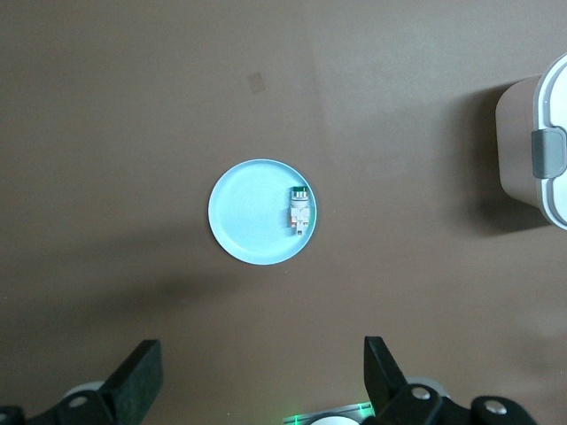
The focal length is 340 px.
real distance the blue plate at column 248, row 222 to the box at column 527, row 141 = 438 millimeters
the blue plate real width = 188 millimeters
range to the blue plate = 606 millimeters
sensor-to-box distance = 471 millimeters
